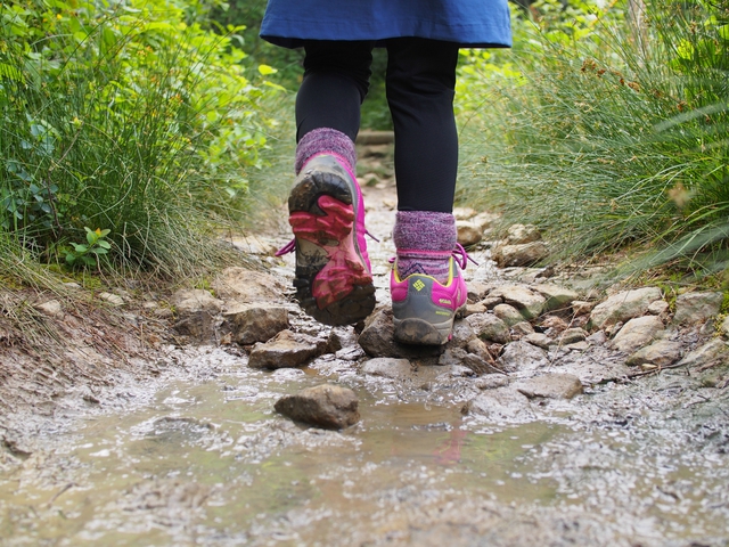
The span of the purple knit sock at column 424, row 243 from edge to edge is 0.2 ft.
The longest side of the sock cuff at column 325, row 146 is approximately 0.2 ft.
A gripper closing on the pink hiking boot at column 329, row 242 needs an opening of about 0.3 ft.
